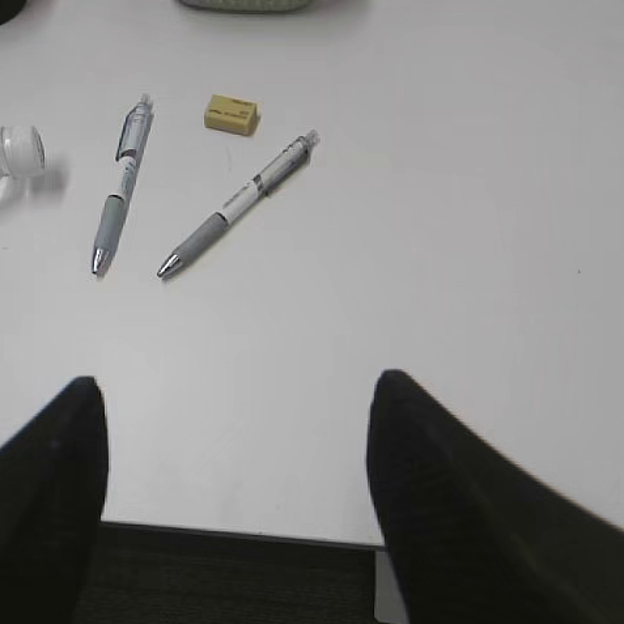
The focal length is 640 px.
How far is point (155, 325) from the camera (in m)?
0.366
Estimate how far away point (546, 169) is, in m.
0.408
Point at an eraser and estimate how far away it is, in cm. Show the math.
Pixel: (226, 114)
Endpoints: (207, 109), (257, 121)
Apparent size = √((257 - 207)² + (121 - 109)²) = 51 px
Real size ≈ 3.5 cm
Distance = focal length × real size / apparent size = 640 × 3.5 / 51 = 43.9 cm
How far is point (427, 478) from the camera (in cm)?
9.1
